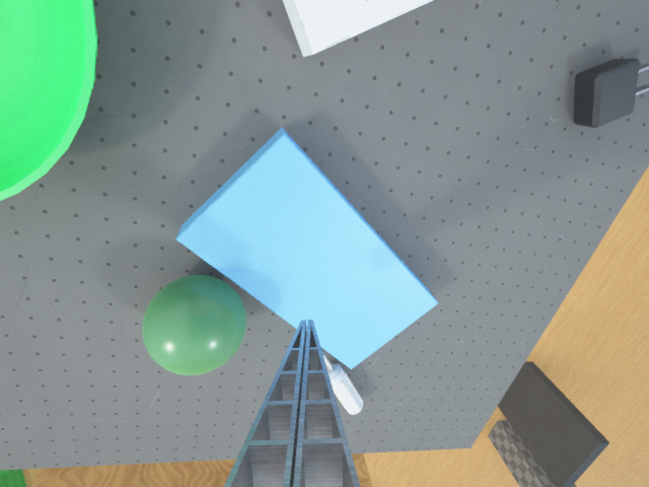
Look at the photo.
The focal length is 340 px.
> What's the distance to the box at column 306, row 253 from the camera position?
19.8 centimeters
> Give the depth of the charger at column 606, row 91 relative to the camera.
19.0 centimeters
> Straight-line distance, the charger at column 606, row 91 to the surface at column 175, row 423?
37.2 centimeters
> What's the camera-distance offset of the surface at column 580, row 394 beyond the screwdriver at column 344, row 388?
164.4 centimeters
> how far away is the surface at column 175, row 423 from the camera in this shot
27.2 centimeters
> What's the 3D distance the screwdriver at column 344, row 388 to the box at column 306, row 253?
13.0 centimeters
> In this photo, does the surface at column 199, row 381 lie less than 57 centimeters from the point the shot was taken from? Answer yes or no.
yes
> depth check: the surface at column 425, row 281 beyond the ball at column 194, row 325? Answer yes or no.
yes
